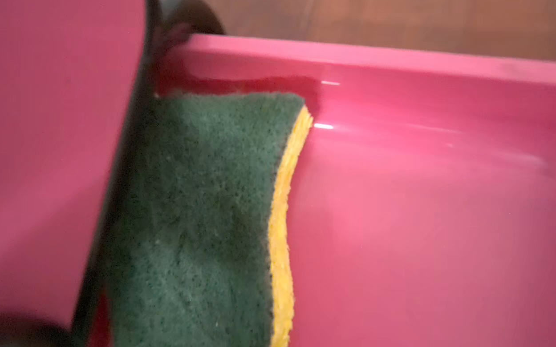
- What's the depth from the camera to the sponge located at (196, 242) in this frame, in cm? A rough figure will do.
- 10 centimeters, roughly.
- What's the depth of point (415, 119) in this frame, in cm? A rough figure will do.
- 11 centimeters, roughly.
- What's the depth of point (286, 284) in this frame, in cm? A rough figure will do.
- 10 centimeters, roughly.
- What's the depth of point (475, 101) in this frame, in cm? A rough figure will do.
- 9 centimeters, roughly.
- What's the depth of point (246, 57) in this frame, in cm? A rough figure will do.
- 10 centimeters, roughly.
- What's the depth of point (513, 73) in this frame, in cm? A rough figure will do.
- 8 centimeters, roughly.
